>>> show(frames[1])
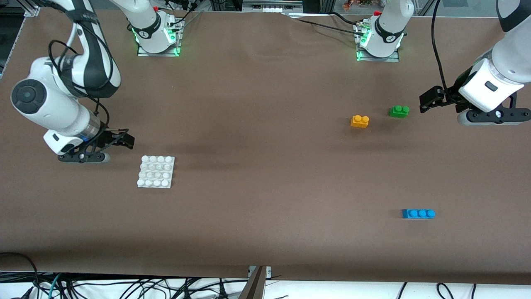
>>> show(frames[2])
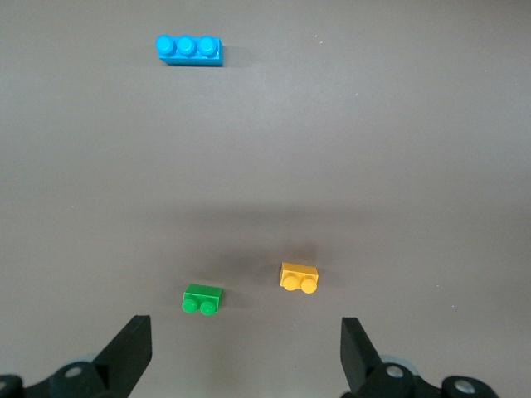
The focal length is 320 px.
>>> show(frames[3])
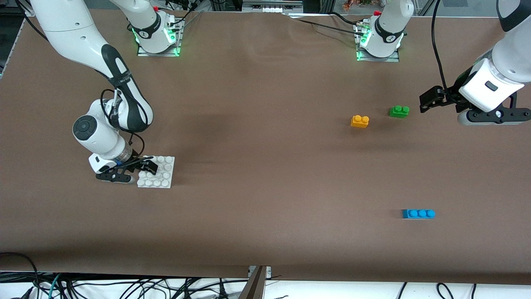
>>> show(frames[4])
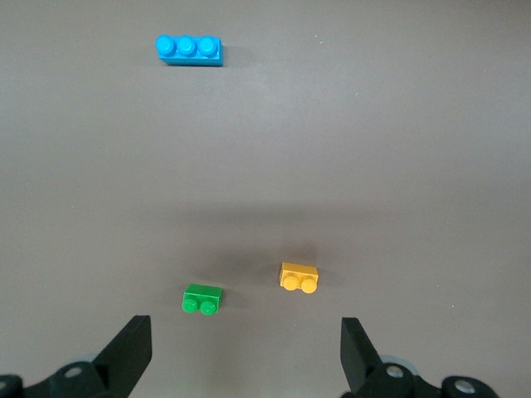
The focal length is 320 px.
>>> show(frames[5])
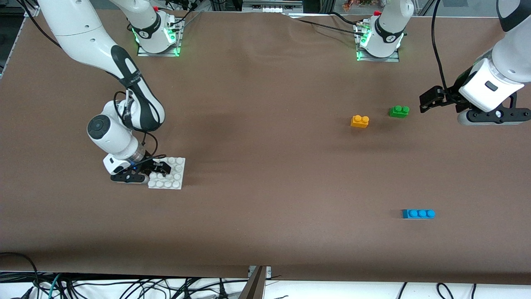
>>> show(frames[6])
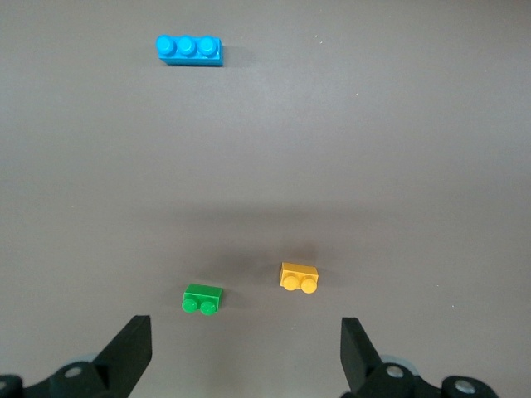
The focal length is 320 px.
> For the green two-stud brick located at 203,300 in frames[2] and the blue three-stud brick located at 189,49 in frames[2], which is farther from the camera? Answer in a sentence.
Between the green two-stud brick located at 203,300 in frames[2] and the blue three-stud brick located at 189,49 in frames[2], the one lying at greater depth is the green two-stud brick.
